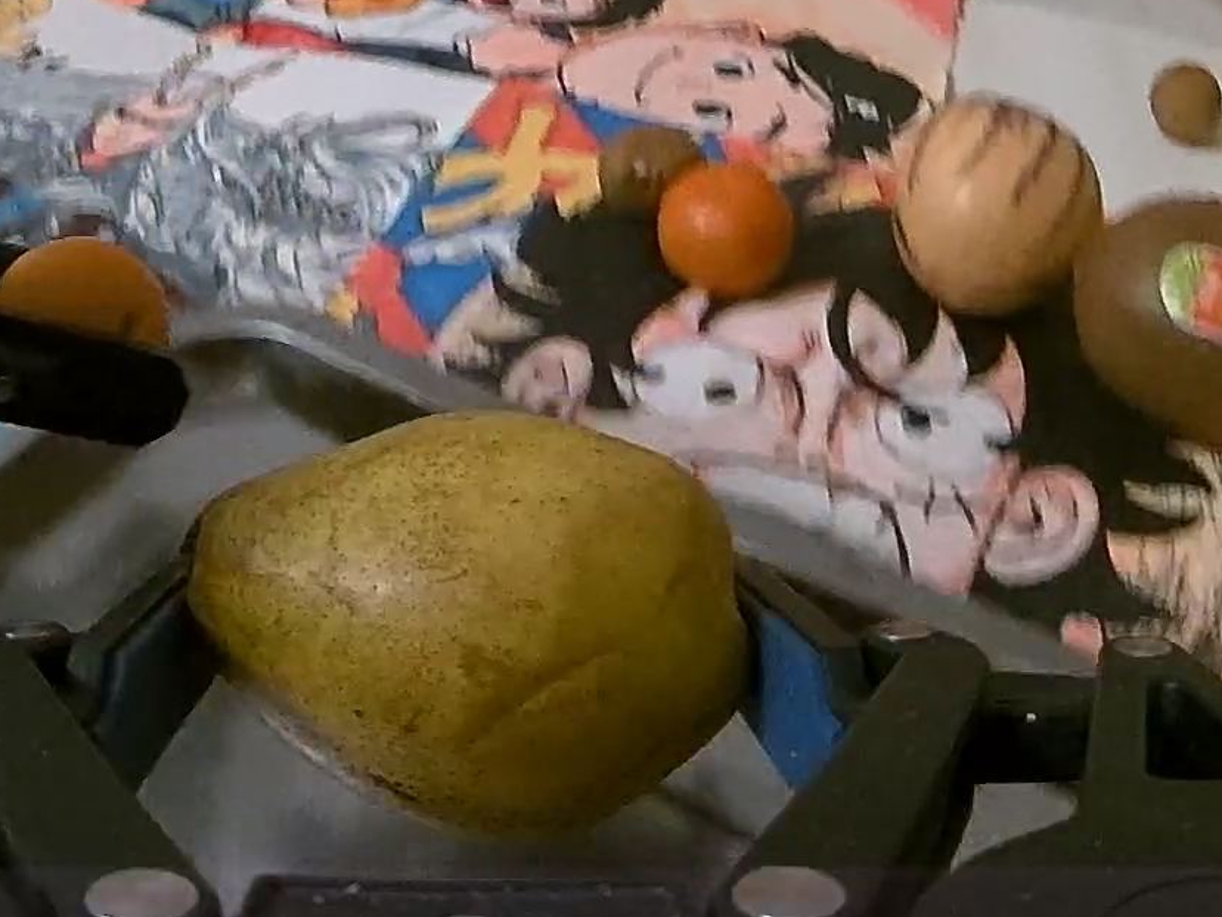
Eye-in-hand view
Input: For an observer opposite the camera and looking at it, does the pear at pixel <492, 612> appear to the left of the small brown round fruit at pixel <999, 198>?
Output: No.
Input: If you're looking at the orange at pixel <729, 225> in the image and want to look at the pear at pixel <492, 612> next, which way do you shift your gaze, right or left?
Output: Left.
Input: A pointer held at the orange at pixel <729, 225> should indicate the small brown round fruit at pixel <999, 198>. Which way in the image does it aim horizontally, left or right?
Output: Right.
Input: If this scene were split into depth-ordered layers for compositing, would the layer for the pear at pixel <492, 612> sit above the layer for the small brown round fruit at pixel <999, 198>?
Output: Yes.
Input: Suppose we store range-from-camera for the pear at pixel <492, 612> and the orange at pixel <729, 225>. Which gets the maximum of the two ranges, the orange at pixel <729, 225> or the pear at pixel <492, 612>?
Output: The orange.
